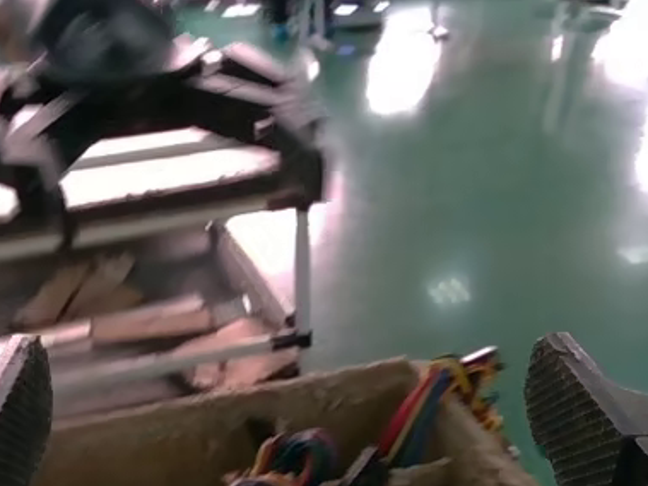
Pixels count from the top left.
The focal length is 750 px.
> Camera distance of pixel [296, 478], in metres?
0.41 m
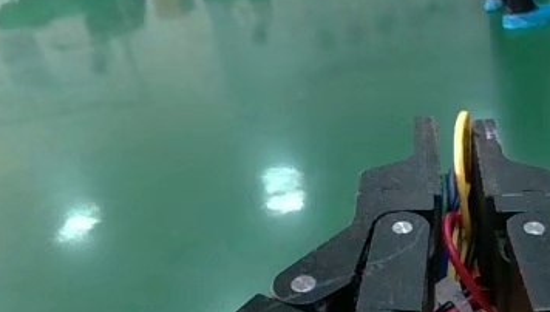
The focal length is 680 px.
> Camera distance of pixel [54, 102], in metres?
3.39 m
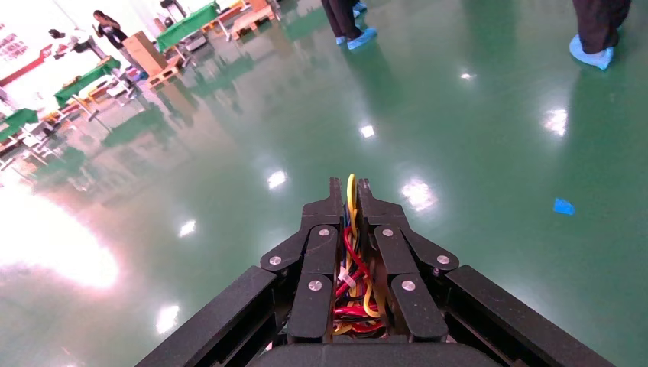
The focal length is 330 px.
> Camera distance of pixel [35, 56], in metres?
6.68 m
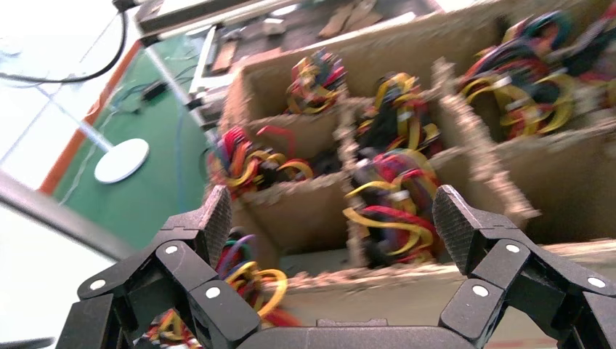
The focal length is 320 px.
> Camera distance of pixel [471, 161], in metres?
0.22 m
